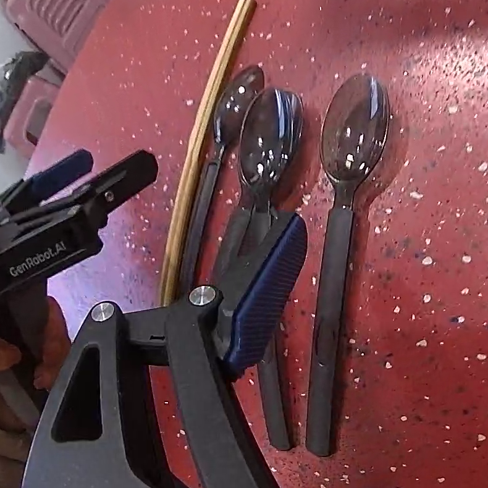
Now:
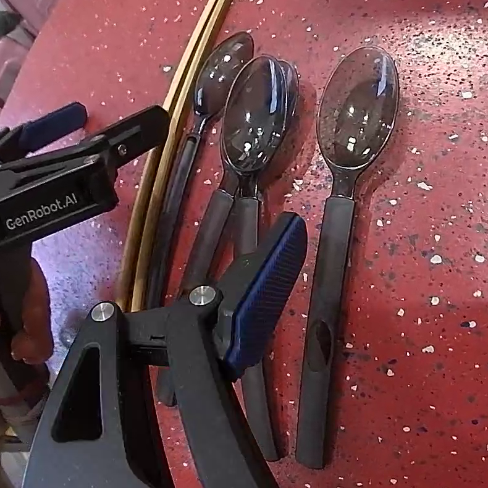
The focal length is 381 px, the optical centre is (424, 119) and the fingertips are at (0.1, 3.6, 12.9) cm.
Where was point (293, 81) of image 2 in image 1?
[298, 108]
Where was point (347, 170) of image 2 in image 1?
[346, 184]
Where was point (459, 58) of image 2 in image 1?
[446, 76]
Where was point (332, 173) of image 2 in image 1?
[334, 187]
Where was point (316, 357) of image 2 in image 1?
[323, 352]
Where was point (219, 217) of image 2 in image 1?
[238, 232]
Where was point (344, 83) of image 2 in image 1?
[343, 107]
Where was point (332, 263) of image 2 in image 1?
[335, 267]
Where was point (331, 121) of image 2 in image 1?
[332, 141]
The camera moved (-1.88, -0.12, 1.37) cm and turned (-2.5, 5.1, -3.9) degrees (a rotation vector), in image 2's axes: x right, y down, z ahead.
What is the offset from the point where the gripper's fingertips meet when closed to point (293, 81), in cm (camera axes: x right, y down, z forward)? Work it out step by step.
Match in image 1: (298, 108)
Lens distortion: small
Without the rotation = (298, 108) rotated by (2.5, -5.1, 3.9) degrees = (260, 81)
Parallax in x = 260 - 293 = -33 px
Pixels from centre = 260 - 424 = -164 px
Depth = (focal length * move right - pixels from centre * move ahead) / parallax = (381 * (-1.88) - (-164) * 1.37) / (-33) = (-716.28 - (-224.68)) / (-33) = -491.6 / (-33) = 14.9 cm
Right of the camera ~ -5.4 cm
Down from the camera ~ -1.5 cm
From the fingertips = (right, down, depth) - fingertips = (-5.4, -1.5, 14.9) - (0.1, 3.6, 12.9) = (-5.5, -5.1, 2.0) cm
Between the fingers? no
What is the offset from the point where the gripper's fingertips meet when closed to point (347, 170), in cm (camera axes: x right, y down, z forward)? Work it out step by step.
Match in image 1: (346, 184)
Lens distortion: small
Without the rotation = (346, 184) rotated by (2.5, -5.1, 3.9) degrees = (307, 162)
Parallax in x = 307 - 347 = -40 px
Pixels from centre = 307 - 424 = -117 px
Depth = (focal length * move right - pixels from centre * move ahead) / parallax = (381 * (-1.88) - (-117) * 1.37) / (-40) = (-716.28 - (-160.29)) / (-40) = -555.99 / (-40) = 13.9 cm
Right of the camera = (x - centre x) * depth / focal length = (347 - 424) * 13.9 / 381 = -2.8 cm
Down from the camera = (y - centre y) * depth / focal length = (170 - 119) * 13.9 / 381 = 1.9 cm
From the fingertips = (right, down, depth) - fingertips = (-2.8, 1.9, 13.9) - (0.1, 3.6, 12.9) = (-2.9, -1.7, 1.0) cm
Between the fingers? maybe
